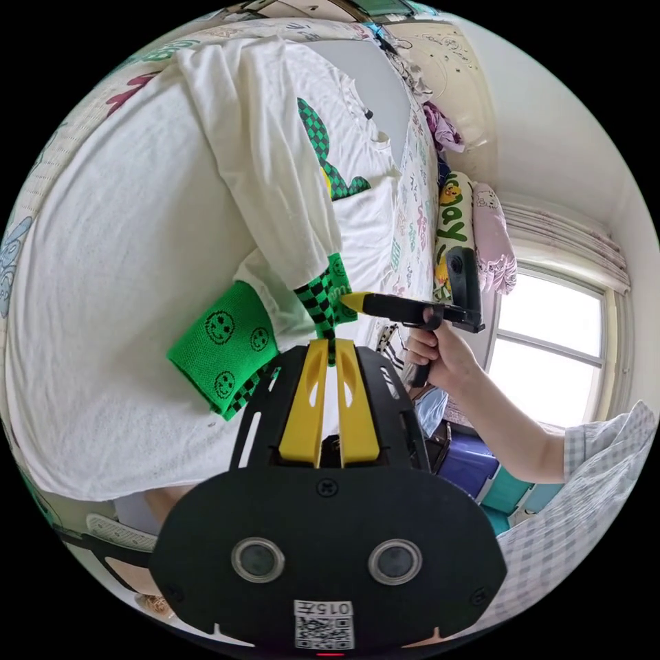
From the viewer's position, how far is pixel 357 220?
0.795 feet

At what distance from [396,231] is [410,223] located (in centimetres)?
13.2

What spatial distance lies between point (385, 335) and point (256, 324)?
37.6 centimetres

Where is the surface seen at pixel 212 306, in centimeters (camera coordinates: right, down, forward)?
(-8.0, -2.0, 11.5)

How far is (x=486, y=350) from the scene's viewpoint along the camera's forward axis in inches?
43.55

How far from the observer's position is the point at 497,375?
3.782 ft

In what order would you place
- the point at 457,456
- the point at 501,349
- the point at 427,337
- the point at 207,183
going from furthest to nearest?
the point at 501,349
the point at 457,456
the point at 427,337
the point at 207,183

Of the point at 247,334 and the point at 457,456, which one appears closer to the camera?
the point at 247,334

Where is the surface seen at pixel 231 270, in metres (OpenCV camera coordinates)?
(-0.075, -0.049, 0.129)

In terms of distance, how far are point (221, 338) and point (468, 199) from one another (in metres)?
1.41

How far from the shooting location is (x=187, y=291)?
10.7cm

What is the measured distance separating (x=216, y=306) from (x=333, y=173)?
207mm

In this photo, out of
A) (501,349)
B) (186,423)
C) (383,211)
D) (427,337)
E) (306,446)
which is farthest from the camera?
(501,349)

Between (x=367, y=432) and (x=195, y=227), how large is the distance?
0.15 m

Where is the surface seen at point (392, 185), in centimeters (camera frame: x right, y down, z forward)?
(13.5, -33.5, 33.8)

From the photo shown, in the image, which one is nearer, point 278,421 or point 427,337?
point 278,421

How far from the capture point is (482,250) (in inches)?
30.42

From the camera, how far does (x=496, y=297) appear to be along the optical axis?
43.01 inches

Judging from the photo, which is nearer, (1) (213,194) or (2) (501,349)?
(1) (213,194)

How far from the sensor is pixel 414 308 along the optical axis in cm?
19.3

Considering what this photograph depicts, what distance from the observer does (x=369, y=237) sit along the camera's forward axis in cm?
28.6

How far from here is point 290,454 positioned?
60mm

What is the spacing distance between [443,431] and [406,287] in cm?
77.9
